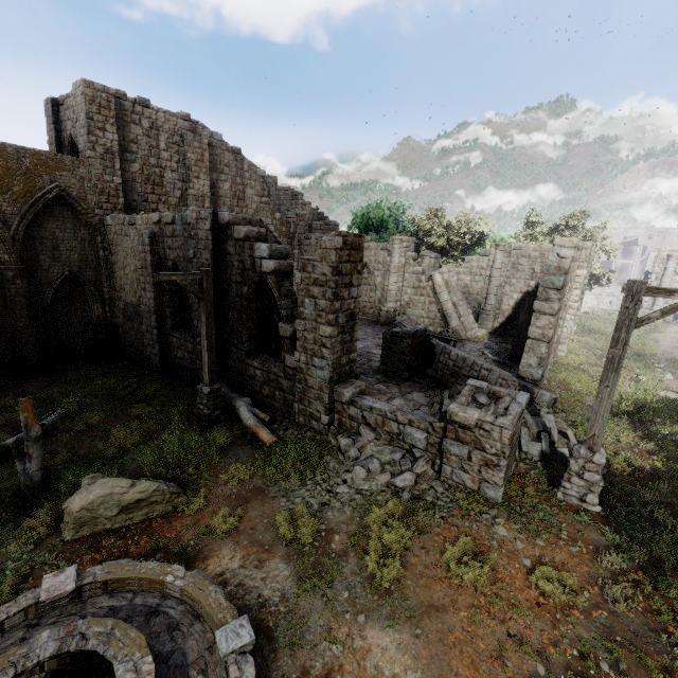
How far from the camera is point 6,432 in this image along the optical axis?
34.1ft

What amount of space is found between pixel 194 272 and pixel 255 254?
83.9 inches

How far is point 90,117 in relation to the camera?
16.1 metres

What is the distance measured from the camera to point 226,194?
74.6 feet

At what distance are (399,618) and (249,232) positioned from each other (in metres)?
10.4

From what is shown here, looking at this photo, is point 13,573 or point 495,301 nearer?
point 13,573

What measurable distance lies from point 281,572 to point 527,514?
4.99 metres

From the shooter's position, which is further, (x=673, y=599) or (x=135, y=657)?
(x=673, y=599)

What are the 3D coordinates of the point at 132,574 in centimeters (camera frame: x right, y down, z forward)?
(-304, 348, 500)

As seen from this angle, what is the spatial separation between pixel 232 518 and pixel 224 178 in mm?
21869

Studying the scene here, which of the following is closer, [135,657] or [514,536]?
[135,657]

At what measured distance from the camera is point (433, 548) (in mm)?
6074

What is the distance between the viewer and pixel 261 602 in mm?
5125

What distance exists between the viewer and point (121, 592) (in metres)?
4.90

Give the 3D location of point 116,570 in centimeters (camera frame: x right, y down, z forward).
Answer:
(-332, 345, 505)

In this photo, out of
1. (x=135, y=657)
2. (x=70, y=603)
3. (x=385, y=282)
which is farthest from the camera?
(x=385, y=282)

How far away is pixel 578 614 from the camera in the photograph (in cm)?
508

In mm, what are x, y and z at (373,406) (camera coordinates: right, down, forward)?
(929, 1815, 9148)

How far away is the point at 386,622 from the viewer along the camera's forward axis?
4.89 metres

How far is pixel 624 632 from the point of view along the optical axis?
490 centimetres

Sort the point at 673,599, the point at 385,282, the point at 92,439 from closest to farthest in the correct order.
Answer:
1. the point at 673,599
2. the point at 92,439
3. the point at 385,282

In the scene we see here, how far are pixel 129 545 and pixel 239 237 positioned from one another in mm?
8663

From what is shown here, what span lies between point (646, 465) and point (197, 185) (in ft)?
78.9
